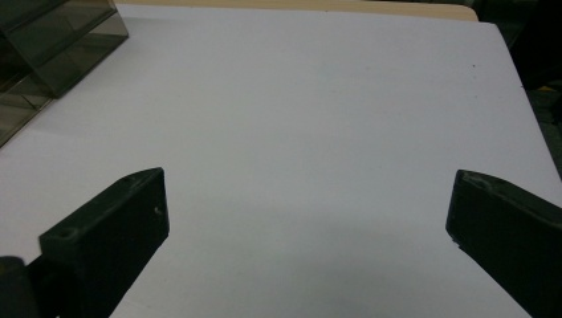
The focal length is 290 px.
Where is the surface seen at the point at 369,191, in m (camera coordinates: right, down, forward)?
(0.062, 0.023, 0.202)

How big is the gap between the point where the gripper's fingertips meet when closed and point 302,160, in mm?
111

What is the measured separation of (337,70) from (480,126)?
138 millimetres

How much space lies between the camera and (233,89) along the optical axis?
287 millimetres

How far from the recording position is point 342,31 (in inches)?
13.58

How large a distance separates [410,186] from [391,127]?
0.058 metres

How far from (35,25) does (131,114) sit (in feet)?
0.386

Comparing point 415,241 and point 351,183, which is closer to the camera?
point 415,241

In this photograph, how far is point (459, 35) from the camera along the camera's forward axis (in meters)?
0.324

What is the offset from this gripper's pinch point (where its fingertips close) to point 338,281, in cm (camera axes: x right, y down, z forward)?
(2.5, 6.4, 5.3)

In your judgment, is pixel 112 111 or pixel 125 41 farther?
pixel 125 41

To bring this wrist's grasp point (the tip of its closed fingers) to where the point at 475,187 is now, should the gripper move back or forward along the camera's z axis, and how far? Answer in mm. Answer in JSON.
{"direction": "back", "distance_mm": 34}

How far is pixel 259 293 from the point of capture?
6.46 inches

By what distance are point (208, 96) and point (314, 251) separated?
7.23 inches

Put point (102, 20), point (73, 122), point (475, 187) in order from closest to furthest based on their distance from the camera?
point (475, 187)
point (73, 122)
point (102, 20)

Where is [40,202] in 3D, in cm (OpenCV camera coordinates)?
(-18.1, 3.3, 21.5)

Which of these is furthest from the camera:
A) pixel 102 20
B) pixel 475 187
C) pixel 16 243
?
pixel 102 20

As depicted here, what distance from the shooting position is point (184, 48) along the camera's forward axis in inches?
13.57

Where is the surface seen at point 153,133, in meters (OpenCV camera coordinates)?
(-0.113, -0.023, 0.255)

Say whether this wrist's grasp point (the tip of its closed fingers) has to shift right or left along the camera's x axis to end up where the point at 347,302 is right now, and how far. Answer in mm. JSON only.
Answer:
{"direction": "right", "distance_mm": 28}

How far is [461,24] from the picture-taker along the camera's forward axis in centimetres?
33.7

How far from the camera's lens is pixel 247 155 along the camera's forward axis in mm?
230

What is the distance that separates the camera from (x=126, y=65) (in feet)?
1.082

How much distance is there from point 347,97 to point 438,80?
0.300 ft

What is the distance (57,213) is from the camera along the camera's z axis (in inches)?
8.16

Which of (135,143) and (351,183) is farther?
(135,143)

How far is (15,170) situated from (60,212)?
0.074m
